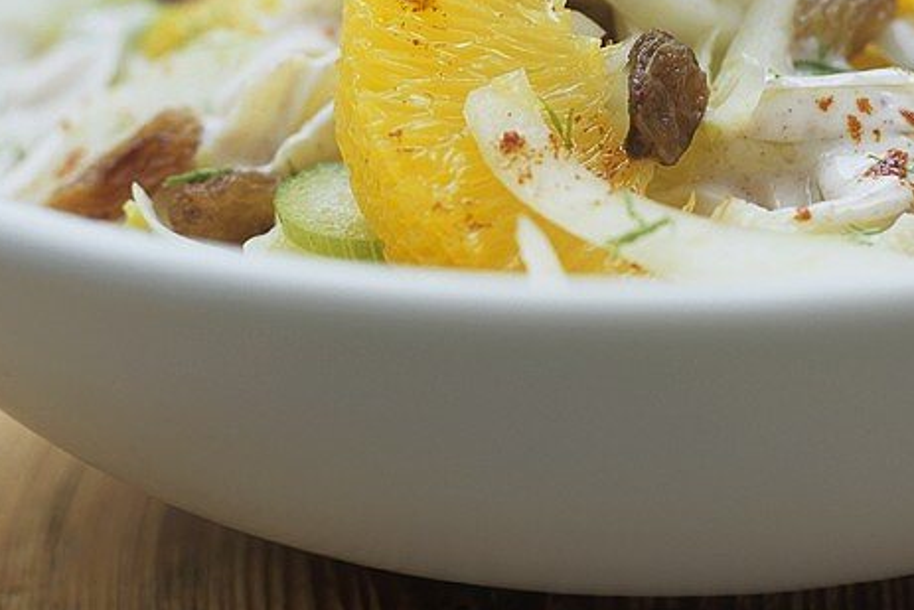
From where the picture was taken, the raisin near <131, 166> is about 33.3 cm away.
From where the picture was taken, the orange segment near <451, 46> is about 30.7 cm away.
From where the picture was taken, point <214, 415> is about 27.6 cm away.
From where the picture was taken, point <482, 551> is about 28.1 cm away.
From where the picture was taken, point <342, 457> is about 27.4 cm away.
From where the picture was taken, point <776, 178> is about 32.1 cm away.
